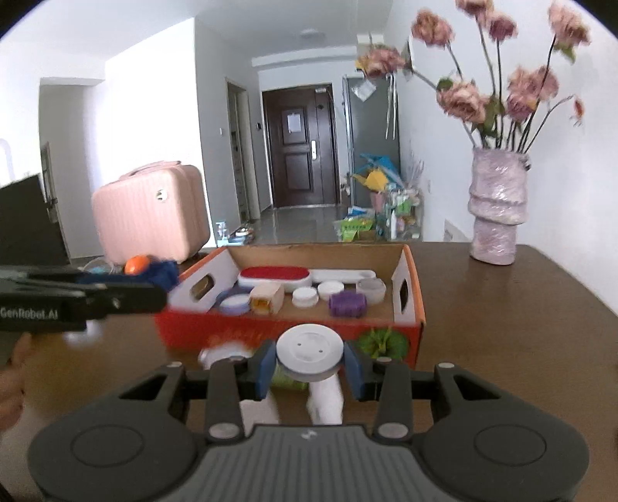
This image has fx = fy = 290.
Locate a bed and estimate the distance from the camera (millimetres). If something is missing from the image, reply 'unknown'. unknown
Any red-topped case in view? Yes
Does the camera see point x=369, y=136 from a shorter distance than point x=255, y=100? Yes
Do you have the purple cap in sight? Yes
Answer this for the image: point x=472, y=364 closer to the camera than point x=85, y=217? Yes
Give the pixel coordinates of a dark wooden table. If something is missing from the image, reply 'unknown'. x=502, y=328
